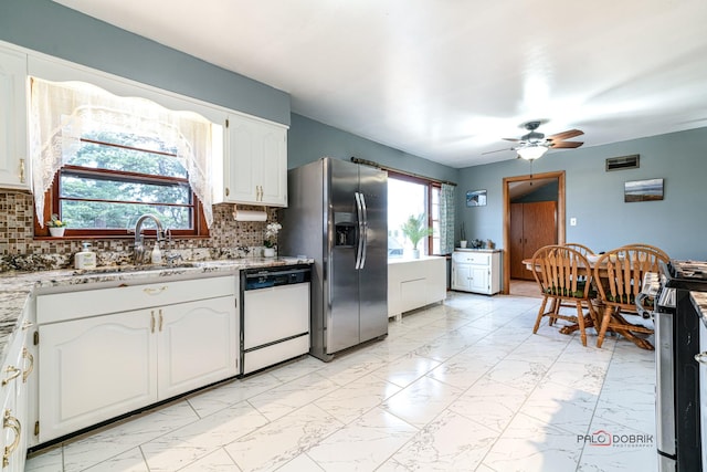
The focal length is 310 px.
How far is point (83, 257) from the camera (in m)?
2.020
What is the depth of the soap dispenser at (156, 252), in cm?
232.5
